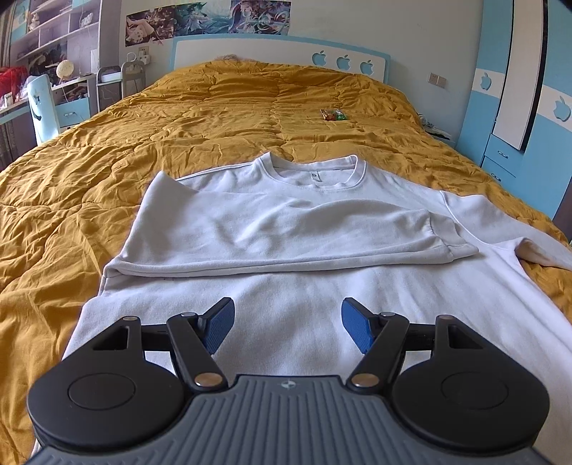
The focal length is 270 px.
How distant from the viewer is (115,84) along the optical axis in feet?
4.085

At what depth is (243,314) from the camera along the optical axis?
7.36 inches

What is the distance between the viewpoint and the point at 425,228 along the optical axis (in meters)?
0.328

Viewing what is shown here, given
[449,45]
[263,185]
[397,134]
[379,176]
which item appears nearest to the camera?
[263,185]

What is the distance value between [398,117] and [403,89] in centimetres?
69.4

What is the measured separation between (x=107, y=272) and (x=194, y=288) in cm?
9.2

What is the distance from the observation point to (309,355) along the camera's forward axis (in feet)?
0.544

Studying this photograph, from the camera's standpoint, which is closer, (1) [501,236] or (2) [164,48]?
(1) [501,236]

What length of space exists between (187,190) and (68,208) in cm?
20.6

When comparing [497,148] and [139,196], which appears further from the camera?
[497,148]

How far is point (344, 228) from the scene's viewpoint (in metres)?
0.315

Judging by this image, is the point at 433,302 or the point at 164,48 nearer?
the point at 433,302

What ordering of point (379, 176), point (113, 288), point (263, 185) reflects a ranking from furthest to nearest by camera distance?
1. point (379, 176)
2. point (263, 185)
3. point (113, 288)

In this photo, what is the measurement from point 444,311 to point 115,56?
92.51 inches

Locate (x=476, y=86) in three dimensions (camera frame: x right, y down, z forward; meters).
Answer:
(1.563, -1.264, 1.515)

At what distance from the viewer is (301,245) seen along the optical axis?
283 millimetres

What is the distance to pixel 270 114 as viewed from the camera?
39.00 inches

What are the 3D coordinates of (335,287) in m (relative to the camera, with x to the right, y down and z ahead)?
(0.043, 0.042, 0.231)

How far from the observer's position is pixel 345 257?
257 millimetres

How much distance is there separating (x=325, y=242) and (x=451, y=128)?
2289mm

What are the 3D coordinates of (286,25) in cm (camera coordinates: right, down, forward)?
(-0.8, -147.2, 140.6)

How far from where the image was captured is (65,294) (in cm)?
17.8

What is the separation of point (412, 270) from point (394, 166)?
0.371 meters
